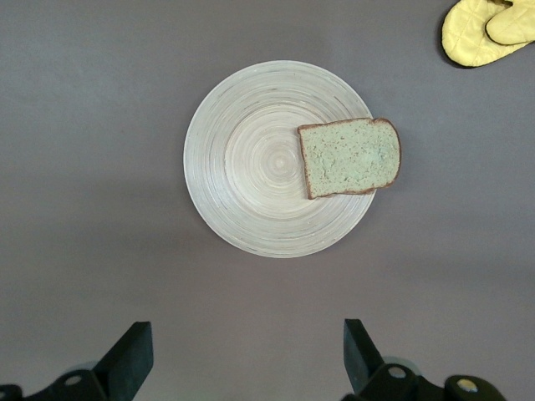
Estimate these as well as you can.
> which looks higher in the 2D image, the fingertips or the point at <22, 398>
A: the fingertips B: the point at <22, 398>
A
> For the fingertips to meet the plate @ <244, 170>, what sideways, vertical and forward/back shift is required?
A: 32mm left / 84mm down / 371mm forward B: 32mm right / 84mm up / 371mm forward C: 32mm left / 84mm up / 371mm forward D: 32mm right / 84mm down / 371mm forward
C
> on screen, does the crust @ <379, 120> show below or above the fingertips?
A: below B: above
B
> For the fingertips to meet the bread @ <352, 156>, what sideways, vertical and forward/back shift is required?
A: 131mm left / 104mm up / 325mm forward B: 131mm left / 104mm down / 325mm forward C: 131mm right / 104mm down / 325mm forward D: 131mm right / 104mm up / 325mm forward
D
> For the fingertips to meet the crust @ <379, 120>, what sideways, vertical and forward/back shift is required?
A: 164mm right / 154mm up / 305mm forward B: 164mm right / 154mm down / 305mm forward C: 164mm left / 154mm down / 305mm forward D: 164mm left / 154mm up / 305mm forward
A
